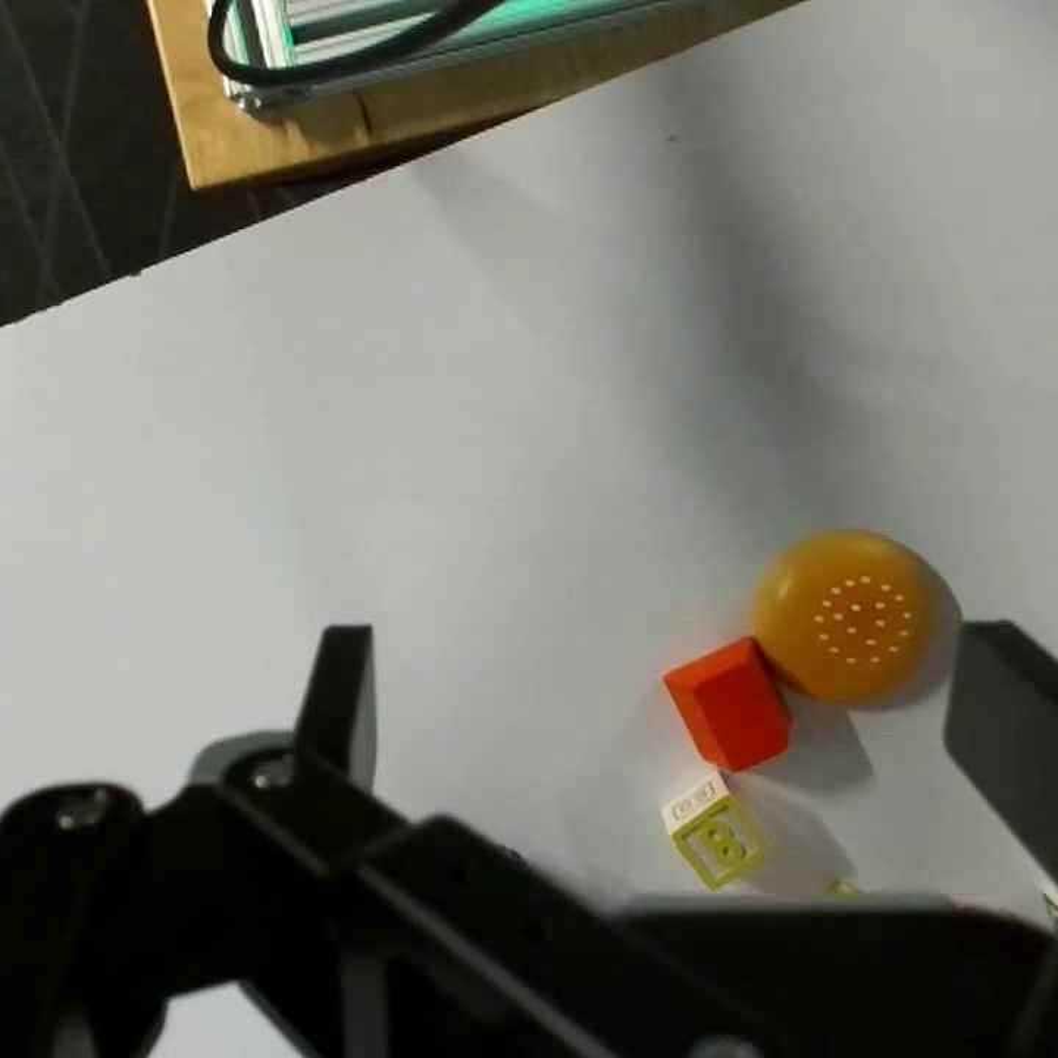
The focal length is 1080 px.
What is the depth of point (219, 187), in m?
0.582
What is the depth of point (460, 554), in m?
0.455
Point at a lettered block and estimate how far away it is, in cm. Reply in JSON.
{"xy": [716, 835], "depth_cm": 43.4}
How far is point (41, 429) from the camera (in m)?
0.466
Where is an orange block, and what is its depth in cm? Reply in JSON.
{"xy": [729, 703], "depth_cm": 42.5}
